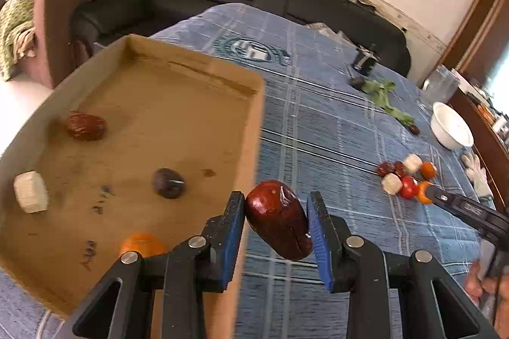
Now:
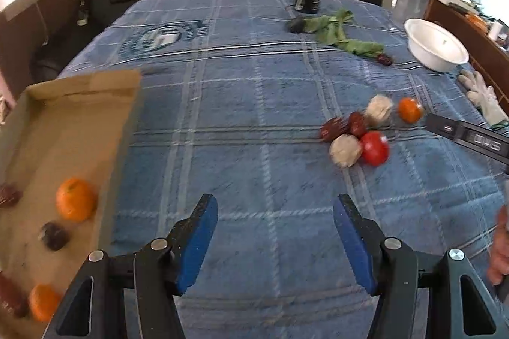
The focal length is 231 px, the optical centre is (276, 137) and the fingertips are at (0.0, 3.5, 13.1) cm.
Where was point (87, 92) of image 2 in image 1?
[198, 70]
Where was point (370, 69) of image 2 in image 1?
[405, 134]
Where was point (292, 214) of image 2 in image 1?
[362, 214]
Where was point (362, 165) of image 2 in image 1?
[398, 196]
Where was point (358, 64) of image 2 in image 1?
[399, 128]
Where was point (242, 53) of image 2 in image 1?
[323, 93]
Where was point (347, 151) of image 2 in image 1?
[395, 184]
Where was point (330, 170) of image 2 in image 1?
[381, 193]
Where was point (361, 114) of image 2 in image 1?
[401, 163]
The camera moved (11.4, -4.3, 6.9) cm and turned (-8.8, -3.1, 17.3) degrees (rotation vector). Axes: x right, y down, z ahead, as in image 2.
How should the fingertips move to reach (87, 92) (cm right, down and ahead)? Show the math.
Same point in image 1: (198, 70)
Lens distortion: too large to triangulate
Depth by eye ≈ 20.3 cm
Right of the camera ≈ -22.6 cm
Down from the camera ≈ -5.4 cm
Offset = (right, down, depth) - fingertips = (-22.6, -5.4, 20.3) - (0.0, 3.5, 13.1) = (-22.6, -8.9, 7.2) cm
Would closing now pinch that exact spot? no
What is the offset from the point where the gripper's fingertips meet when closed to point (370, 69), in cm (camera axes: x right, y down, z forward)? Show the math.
Same point in image 1: (405, 134)
Lens distortion: too large to triangulate
Depth by eye ≈ 29.6 cm
Right of the camera ≈ 13.2 cm
Down from the camera ≈ -9.5 cm
Offset = (right, down, depth) - fingertips = (13.2, -9.5, 29.6) - (0.0, 3.5, 13.1) = (13.2, -13.0, 16.5) cm
Would closing now pinch that exact spot? no
